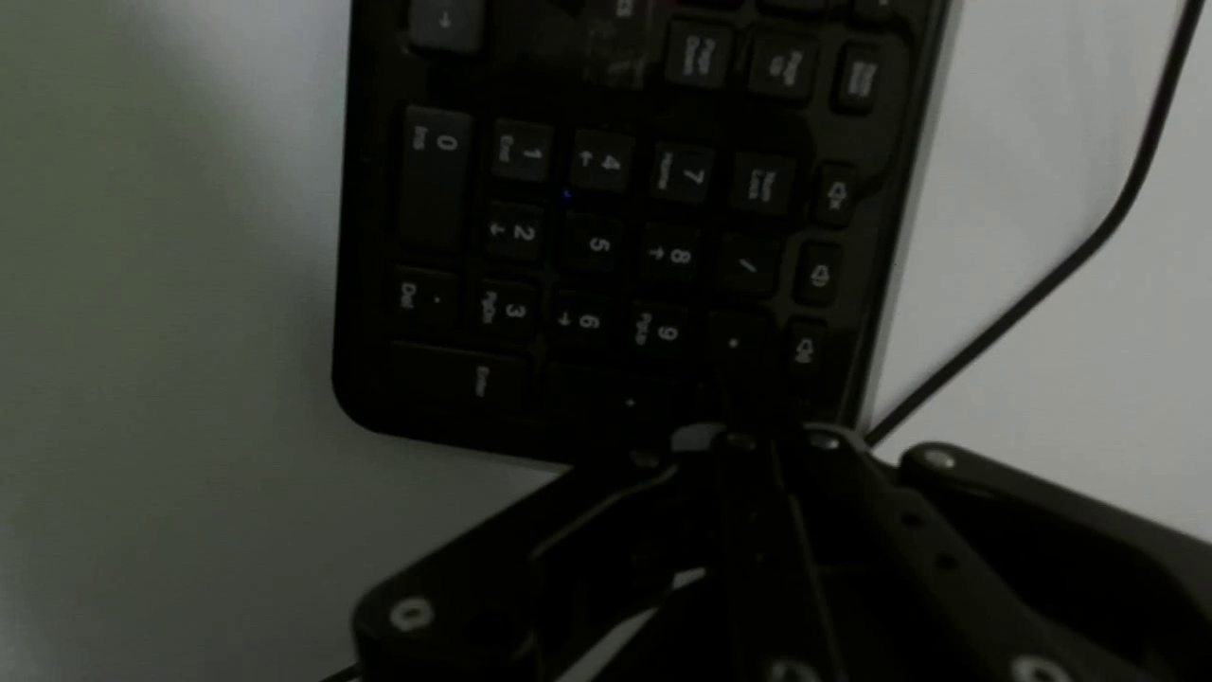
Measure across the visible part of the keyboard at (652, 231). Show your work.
True size ≈ 13.7 cm
Edge pixels: (341, 231), (900, 231)
Size in pixels = 900 - 341 = 559 px
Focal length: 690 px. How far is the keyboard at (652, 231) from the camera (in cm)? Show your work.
Distance from the camera = focal length × true size / size in pixels = 690 × 13.7 / 559 = 16.9 cm
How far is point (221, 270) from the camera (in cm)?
18.4
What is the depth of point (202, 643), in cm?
20.7
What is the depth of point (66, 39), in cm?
16.9
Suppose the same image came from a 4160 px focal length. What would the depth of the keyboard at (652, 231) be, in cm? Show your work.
Distance from the camera = focal length × true size / size in pixels = 4160 × 13.7 / 559 = 102.0 cm
